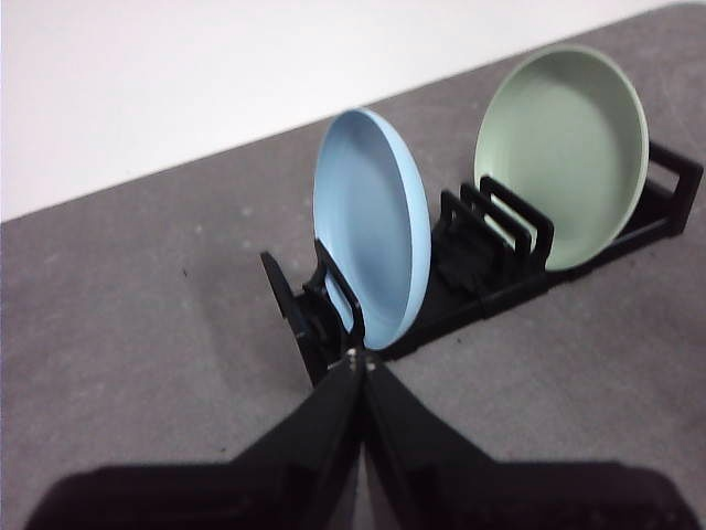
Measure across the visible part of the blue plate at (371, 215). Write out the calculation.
True size: about 18.9 cm
Edge pixels: (349, 110), (395, 340)
Size in pixels = sqrt((395 - 349)^2 + (340 - 110)^2) = 235 px
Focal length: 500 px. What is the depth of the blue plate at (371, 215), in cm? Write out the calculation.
Depth = focal length * true size / size in pixels = 500 * 18.9 / 235 = 40.2 cm
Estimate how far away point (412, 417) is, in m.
0.092
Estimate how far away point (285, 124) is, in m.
0.817
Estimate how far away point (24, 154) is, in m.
0.694
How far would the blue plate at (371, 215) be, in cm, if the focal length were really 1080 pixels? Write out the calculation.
Depth = focal length * true size / size in pixels = 1080 * 18.9 / 235 = 86.9 cm
